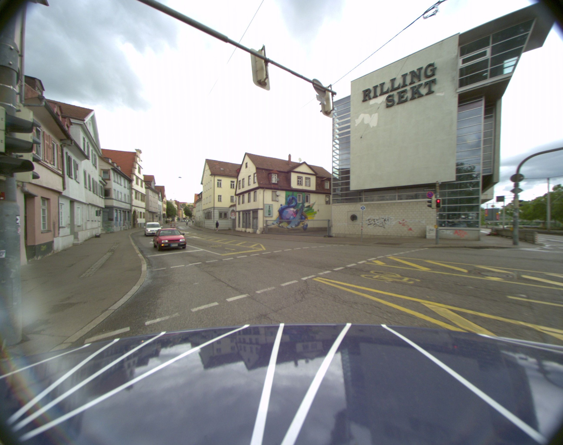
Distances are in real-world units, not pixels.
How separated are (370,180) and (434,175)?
4.86 meters

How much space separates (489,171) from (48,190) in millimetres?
29628

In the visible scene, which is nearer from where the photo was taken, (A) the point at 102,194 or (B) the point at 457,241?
(B) the point at 457,241

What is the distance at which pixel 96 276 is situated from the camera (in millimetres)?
6805

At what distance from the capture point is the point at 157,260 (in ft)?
33.2

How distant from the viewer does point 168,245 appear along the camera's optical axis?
12458 millimetres

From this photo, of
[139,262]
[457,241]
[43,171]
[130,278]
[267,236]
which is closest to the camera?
[130,278]

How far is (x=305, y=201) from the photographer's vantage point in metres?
32.0

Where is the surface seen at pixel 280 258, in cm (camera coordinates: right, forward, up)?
(-10, 934, -160)

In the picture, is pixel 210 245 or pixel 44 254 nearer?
pixel 44 254

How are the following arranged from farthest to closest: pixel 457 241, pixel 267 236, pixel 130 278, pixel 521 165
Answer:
pixel 267 236, pixel 457 241, pixel 521 165, pixel 130 278

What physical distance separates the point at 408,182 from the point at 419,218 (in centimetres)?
330

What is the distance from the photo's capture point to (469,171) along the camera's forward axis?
1688 cm

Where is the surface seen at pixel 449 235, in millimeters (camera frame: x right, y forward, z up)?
(13454, 15938, -842)

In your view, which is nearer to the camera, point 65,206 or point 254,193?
point 65,206

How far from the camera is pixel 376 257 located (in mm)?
8934

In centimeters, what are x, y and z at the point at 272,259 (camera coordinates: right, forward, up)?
(-46, 899, -160)

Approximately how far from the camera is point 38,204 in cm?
957

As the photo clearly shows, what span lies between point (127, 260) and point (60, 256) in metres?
5.32

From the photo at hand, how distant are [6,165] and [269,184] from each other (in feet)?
88.8

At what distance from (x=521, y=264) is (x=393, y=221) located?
1155 centimetres

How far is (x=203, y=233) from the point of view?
31500mm

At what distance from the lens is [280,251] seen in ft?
38.0
